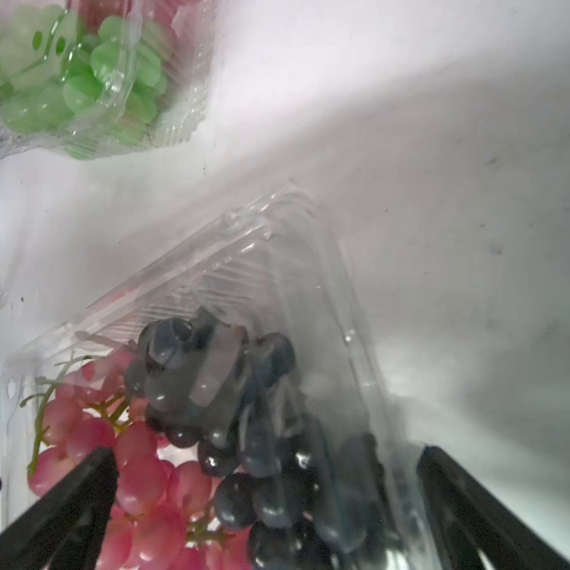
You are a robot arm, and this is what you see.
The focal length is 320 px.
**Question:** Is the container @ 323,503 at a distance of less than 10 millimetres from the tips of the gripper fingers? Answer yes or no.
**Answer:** no

